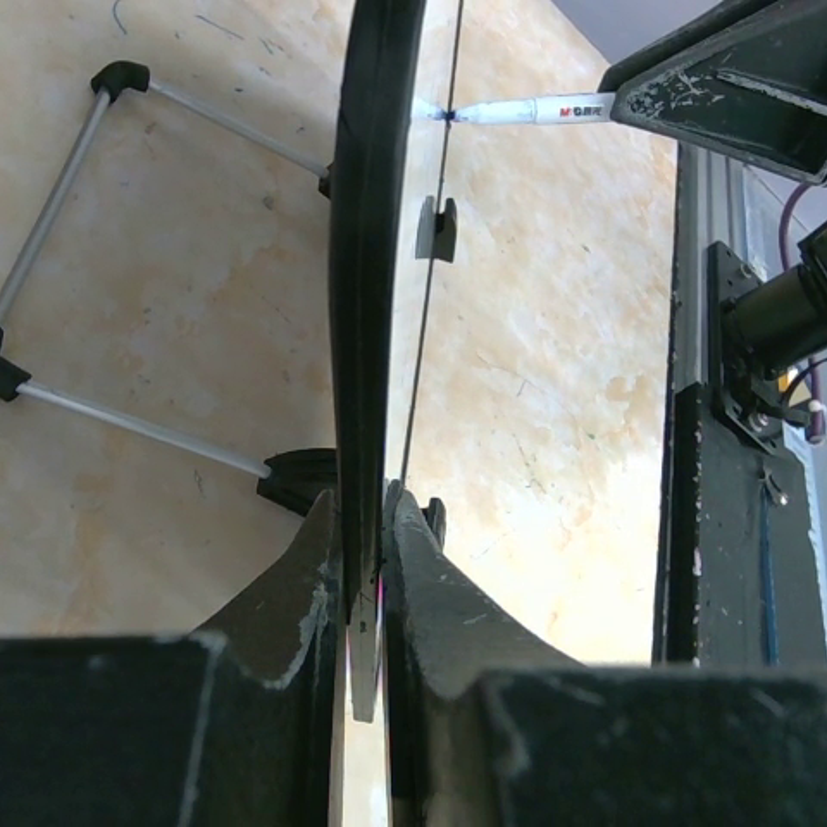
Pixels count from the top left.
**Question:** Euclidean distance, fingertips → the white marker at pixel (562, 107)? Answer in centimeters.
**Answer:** approx 19.2 cm

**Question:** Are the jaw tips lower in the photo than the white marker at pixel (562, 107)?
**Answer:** yes

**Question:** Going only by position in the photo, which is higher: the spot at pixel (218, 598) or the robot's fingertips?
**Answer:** the robot's fingertips

